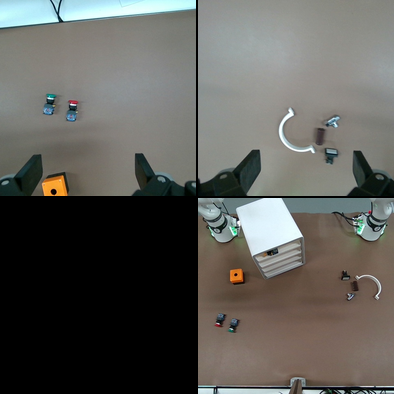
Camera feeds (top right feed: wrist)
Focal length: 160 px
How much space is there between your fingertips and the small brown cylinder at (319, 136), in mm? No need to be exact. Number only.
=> 448
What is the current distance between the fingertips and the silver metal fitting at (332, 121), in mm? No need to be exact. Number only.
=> 442
